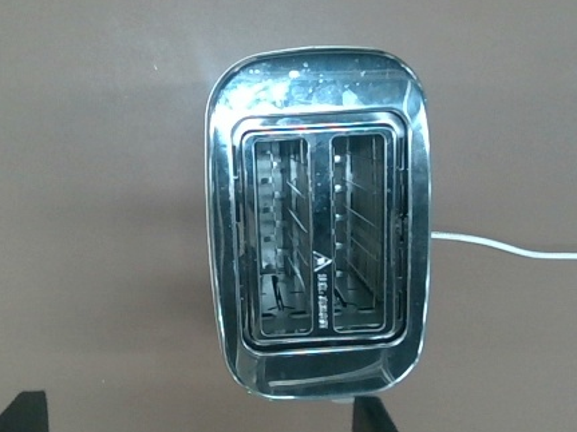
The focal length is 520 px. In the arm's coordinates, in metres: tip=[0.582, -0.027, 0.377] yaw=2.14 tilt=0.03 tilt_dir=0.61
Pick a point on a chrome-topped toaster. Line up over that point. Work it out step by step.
Chrome-topped toaster: at (319, 232)
Spot straight below the gripper: (220, 261)
Error right in the image: about 0.069 m
Error up in the image: about 0.020 m
Image right, in the arm's axes = (cos(yaw), sin(yaw)) = (cos(2.14), sin(2.14)) = (-0.539, 0.842)
Image up, in the arm's axes = (-sin(yaw), cos(yaw)) = (-0.842, -0.539)
Move = error right * image right + error up * image up = 0.069 * (-0.539, 0.842) + 0.020 * (-0.842, -0.539) = (-0.054, 0.047) m
New position = tip + move = (0.582, -0.027) + (-0.054, 0.047) = (0.528, 0.020) m
Distance to move = sqrt((-0.054)^2 + 0.047^2) = 0.072 m
Lined up already (within 0.02 m)? 0.072 >= 0.02, so no
